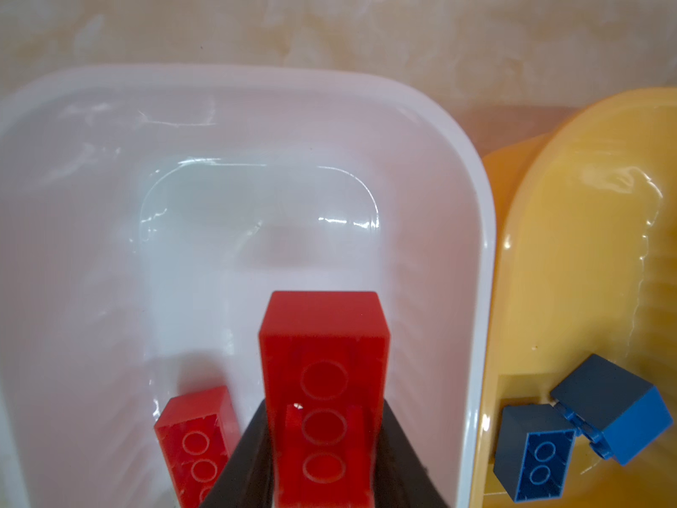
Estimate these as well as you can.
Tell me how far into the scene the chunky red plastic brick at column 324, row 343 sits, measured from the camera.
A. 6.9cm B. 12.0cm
A
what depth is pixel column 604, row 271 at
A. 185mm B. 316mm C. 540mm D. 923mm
A
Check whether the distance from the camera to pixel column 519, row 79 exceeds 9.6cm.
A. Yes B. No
A
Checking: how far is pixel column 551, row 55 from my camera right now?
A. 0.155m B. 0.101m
A
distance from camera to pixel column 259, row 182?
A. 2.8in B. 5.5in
B
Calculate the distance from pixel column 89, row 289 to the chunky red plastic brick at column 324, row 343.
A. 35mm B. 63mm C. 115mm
C
